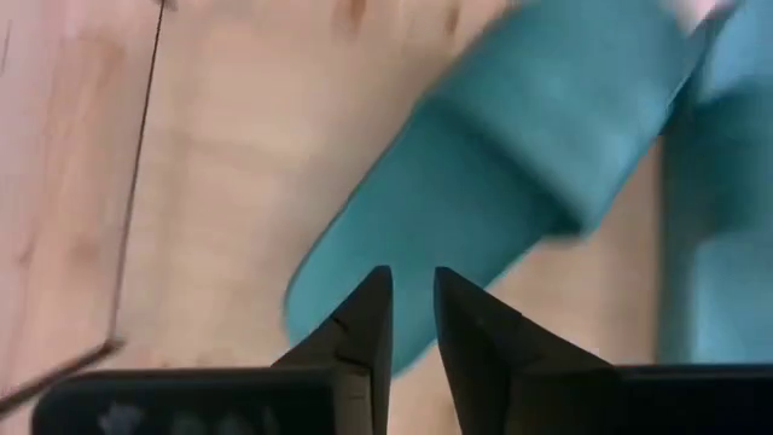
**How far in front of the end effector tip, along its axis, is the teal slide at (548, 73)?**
0.081 m in the pointing direction.

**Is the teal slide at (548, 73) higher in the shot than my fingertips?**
Yes.

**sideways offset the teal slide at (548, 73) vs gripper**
Around 0.059 m to the right.

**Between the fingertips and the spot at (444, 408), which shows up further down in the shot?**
The spot at (444, 408) is further down in the shot.

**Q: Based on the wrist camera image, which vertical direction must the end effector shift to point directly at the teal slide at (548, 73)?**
Nudge it up.

